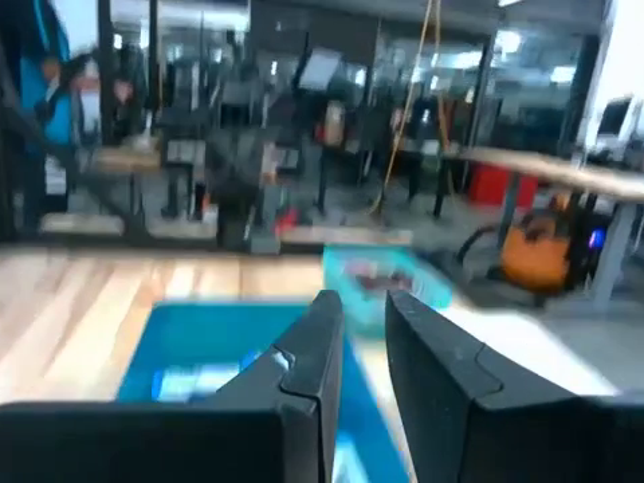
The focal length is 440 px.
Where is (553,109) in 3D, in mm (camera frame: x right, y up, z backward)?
(2440, 1394, -4517)

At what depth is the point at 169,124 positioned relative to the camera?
0.575 meters

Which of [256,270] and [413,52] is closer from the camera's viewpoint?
[256,270]

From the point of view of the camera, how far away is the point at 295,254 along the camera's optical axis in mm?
794

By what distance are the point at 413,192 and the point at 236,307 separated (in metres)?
4.481

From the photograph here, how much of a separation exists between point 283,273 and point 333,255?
0.117 m

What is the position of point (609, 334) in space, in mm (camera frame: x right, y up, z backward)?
(1737, -562, -2578)

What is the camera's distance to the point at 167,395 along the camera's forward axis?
400mm

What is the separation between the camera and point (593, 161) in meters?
3.694

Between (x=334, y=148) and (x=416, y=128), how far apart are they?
2.865 ft

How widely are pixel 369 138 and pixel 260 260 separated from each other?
3778 millimetres

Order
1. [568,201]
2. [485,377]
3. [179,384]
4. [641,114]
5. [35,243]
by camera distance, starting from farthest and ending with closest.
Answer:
[641,114]
[568,201]
[35,243]
[179,384]
[485,377]

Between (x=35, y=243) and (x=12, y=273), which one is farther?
(x=35, y=243)

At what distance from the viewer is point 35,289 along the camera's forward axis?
586mm

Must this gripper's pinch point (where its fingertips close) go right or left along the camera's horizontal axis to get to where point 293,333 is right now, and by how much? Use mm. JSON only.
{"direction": "left", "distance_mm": 18}

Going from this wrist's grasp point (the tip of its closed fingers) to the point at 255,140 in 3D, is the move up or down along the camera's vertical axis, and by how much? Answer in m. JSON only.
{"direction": "up", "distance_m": 0.150}

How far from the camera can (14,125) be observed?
653mm

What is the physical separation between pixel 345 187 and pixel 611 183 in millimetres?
2410

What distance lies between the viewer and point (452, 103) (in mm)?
4406

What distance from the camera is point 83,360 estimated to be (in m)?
0.447

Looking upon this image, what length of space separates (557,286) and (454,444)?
3551mm

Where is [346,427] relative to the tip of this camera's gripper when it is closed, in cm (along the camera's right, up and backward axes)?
(0.8, -14.1, -26.5)

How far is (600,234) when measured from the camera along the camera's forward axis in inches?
117.00

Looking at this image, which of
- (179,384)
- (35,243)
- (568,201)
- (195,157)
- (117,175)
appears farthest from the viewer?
(568,201)

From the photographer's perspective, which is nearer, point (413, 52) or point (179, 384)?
point (179, 384)

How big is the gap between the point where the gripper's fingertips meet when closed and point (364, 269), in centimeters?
53.3

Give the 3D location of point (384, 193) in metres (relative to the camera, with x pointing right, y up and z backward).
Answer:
(0.671, 0.512, -4.686)
